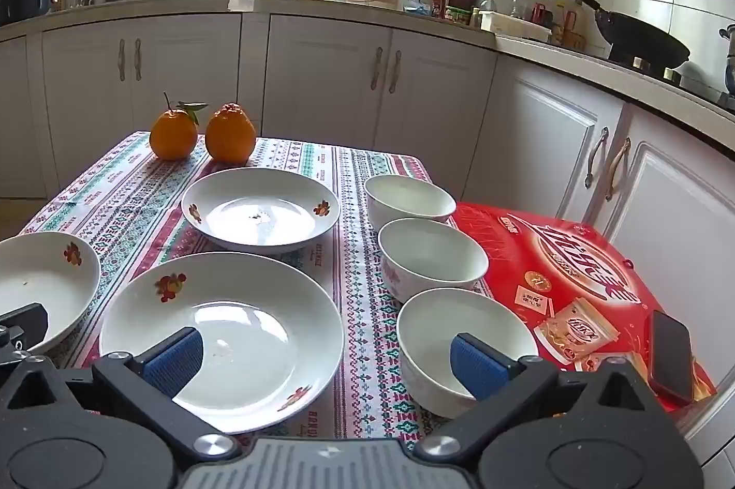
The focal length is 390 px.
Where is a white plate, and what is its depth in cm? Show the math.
Position in the image: (256, 210)
Endpoints: (181, 202), (337, 218)
Apparent size = √((337 - 181)² + (218 - 202)²) = 157 px
Actual size ≈ 18.0 cm
Depth = focal length · actual size / apparent size = 390 · 18.0 / 157 = 44.7 cm
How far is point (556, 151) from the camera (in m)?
0.843
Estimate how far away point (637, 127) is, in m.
0.567
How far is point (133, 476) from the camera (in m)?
0.044
